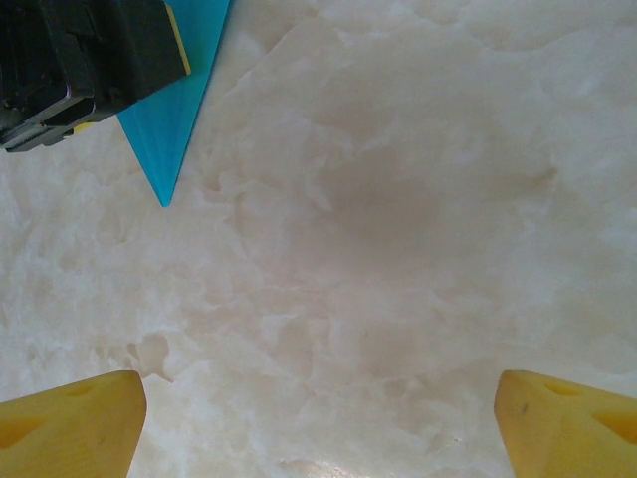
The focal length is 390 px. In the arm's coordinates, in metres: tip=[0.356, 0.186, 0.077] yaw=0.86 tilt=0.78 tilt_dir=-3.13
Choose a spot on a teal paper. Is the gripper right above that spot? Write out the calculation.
Teal paper: at (157, 124)
Spot straight below the gripper: (415, 351)
Gap right in the image ≈ -0.151 m
Gap up in the image ≈ 0.120 m
Image right, in the arm's axes = (cos(yaw), sin(yaw)) = (cos(0.86), sin(0.86)) = (0.652, 0.758)
Image up, in the arm's axes = (-sin(yaw), cos(yaw)) = (-0.758, 0.652)
Move = gap right × image right + gap up × image up = -0.151 × (0.652, 0.758) + 0.120 × (-0.758, 0.652) = (-0.189, -0.036) m
Goal = tip + move = (0.356, 0.186) + (-0.189, -0.036) = (0.167, 0.150) m
Distance to move = √((-0.189)² + (-0.036)²) = 0.192 m
Lined up (within 0.02 m)? 0.192 ≥ 0.02, so no
